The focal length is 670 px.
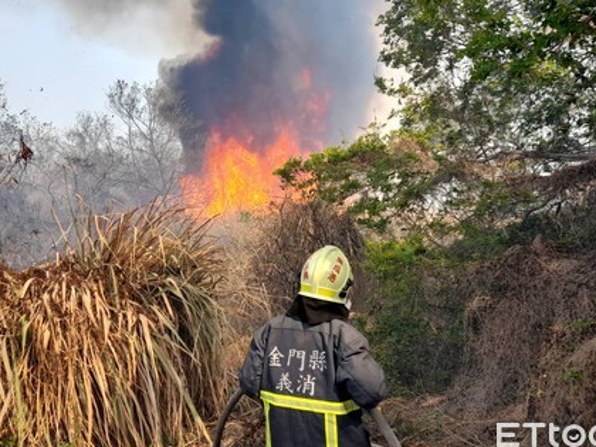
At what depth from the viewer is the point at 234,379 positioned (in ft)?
19.4

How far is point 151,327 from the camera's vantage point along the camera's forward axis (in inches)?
209

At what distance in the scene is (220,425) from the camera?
3.82 m

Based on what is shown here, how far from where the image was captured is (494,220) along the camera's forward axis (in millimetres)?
8238

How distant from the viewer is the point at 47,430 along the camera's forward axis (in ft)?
15.5

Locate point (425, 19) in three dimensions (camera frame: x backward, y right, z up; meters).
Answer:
(-9.87, 1.89, 3.04)

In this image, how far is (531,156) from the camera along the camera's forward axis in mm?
7663

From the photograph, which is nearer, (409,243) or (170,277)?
(170,277)

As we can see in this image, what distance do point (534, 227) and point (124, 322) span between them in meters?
4.93

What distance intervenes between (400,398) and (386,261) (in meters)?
2.06

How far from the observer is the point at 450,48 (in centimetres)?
1167

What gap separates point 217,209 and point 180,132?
19416mm

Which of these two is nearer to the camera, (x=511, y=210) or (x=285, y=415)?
(x=285, y=415)

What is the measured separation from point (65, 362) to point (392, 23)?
987cm

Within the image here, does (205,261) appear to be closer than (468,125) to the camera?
Yes

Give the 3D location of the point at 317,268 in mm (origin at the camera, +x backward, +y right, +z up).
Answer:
(-2917, 84, -198)

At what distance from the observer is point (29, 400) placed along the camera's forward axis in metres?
4.76

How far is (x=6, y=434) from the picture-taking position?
4647 mm

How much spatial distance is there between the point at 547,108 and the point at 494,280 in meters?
4.12

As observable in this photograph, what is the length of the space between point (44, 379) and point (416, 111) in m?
8.90

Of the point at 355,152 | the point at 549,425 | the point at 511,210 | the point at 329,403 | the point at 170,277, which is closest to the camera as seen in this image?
the point at 329,403

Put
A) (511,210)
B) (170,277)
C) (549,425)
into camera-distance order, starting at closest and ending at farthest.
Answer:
(549,425) → (170,277) → (511,210)

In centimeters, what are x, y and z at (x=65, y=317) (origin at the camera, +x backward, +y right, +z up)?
(-502, -171, -69)
